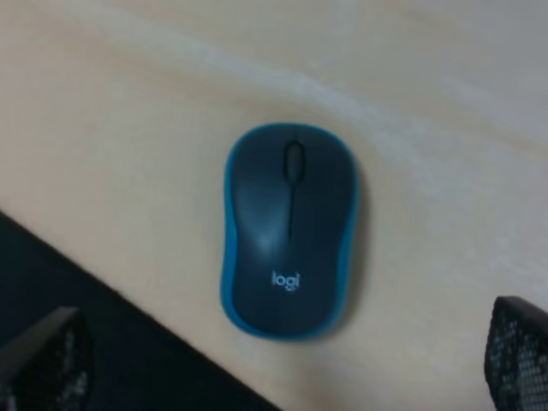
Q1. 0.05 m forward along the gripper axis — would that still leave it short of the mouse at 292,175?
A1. Yes.

